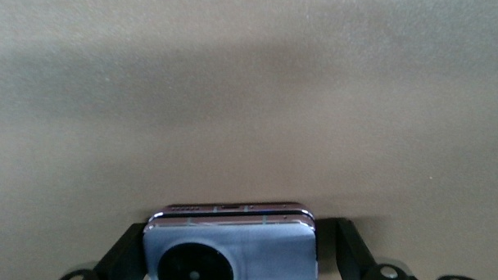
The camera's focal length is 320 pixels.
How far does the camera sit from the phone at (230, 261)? 129 millimetres
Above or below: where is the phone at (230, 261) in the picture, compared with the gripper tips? below
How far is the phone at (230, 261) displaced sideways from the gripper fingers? 3 millimetres left
